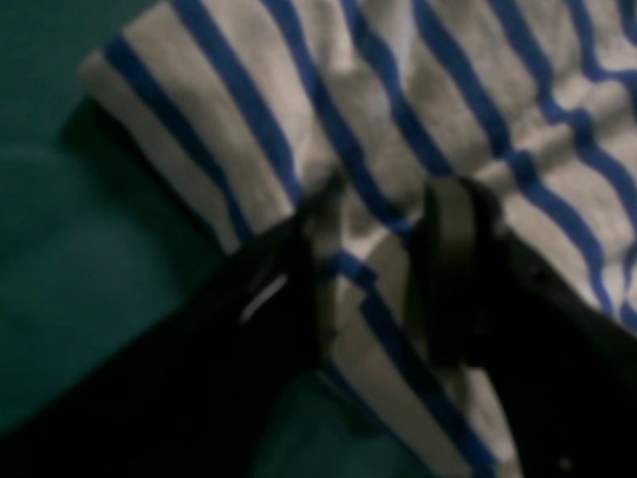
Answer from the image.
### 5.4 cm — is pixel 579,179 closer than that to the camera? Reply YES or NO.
NO.

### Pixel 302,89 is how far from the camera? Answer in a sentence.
Relative to the camera, pixel 302,89 sits at a depth of 11.6 cm.

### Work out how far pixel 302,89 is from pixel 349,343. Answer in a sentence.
The Euclidean distance from pixel 302,89 to pixel 349,343 measures 6.5 cm.

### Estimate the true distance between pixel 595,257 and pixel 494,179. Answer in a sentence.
The straight-line distance between pixel 595,257 and pixel 494,179 is 4.1 cm.

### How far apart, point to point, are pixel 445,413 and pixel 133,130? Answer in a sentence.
The vector from pixel 445,413 to pixel 133,130 has a length of 10.3 cm.

